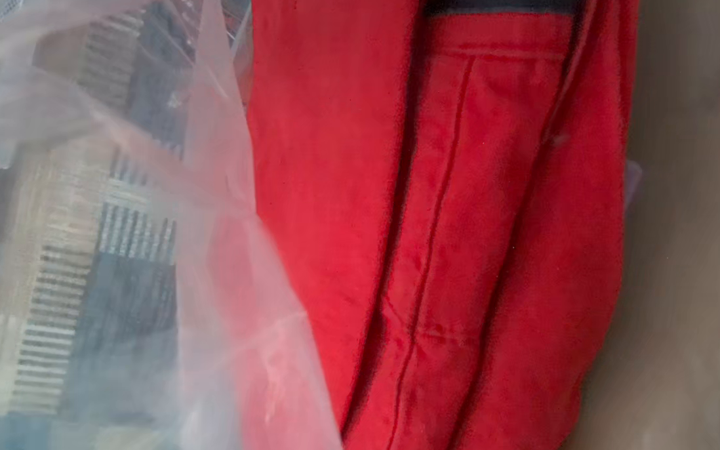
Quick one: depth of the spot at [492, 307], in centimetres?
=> 11.7 centimetres
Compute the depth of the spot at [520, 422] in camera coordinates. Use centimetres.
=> 11.7 centimetres
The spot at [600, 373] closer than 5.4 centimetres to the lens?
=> no
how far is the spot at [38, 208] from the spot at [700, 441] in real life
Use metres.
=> 0.774 metres
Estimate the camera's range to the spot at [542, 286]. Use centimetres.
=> 11.0 centimetres
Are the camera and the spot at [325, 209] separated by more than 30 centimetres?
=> no
